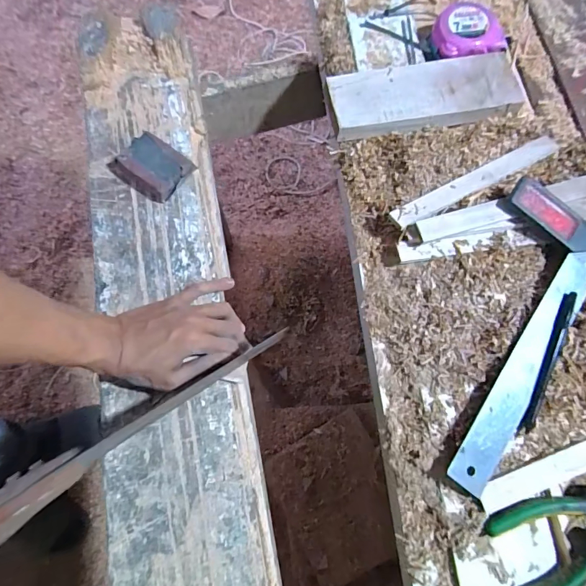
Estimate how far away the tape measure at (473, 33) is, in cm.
48.8
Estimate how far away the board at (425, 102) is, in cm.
45.6
